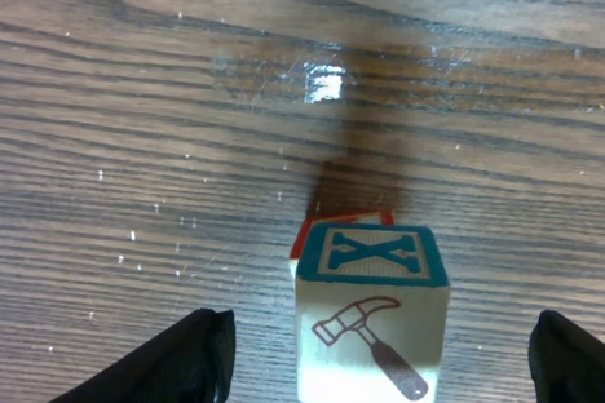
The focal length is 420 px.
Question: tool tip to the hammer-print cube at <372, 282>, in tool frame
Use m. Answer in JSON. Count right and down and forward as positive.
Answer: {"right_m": 0.002, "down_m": -0.019, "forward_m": -0.005}

